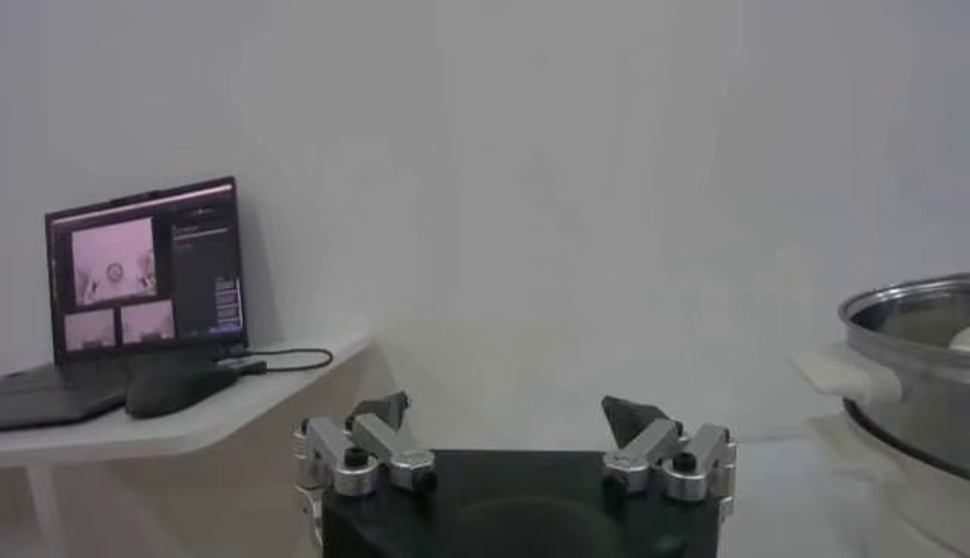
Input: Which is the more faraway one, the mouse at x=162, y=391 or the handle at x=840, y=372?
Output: the mouse
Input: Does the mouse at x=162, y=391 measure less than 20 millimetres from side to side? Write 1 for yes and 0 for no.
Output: 0
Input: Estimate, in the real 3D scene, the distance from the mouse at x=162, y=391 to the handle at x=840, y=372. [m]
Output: 0.558 metres
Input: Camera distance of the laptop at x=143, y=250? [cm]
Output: 72.3 centimetres
